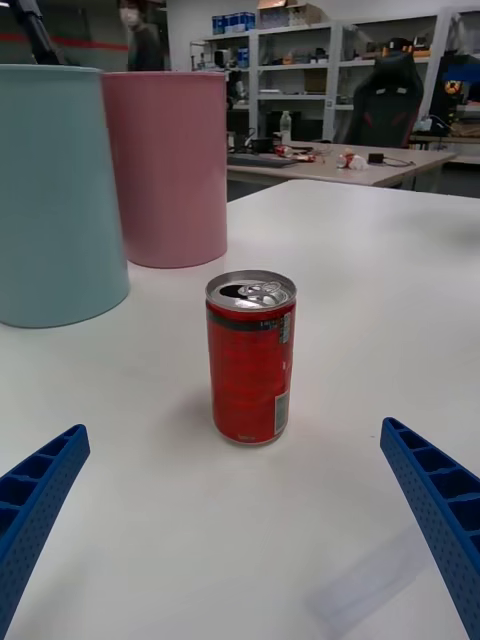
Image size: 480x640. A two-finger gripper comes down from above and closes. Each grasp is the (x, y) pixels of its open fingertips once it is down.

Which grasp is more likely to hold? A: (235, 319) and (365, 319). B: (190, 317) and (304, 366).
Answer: B

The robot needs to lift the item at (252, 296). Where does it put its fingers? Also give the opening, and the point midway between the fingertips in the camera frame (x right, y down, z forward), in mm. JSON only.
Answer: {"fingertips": [[191, 333], [312, 333]], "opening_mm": 74, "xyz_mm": [8, 7, 240]}

